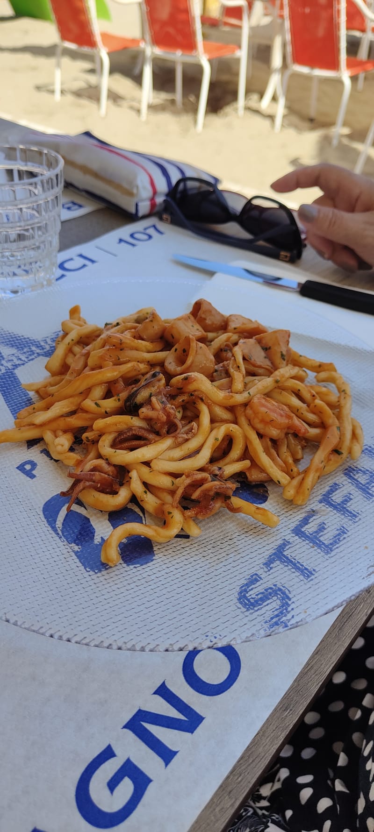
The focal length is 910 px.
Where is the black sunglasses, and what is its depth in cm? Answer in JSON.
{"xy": [236, 209], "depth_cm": 85.7}
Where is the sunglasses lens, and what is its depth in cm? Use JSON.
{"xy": [270, 220], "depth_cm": 81.1}
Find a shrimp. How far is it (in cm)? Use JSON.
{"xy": [273, 418], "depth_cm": 55.0}
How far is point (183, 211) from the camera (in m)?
0.845
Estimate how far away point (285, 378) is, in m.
0.580
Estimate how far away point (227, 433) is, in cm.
55.5
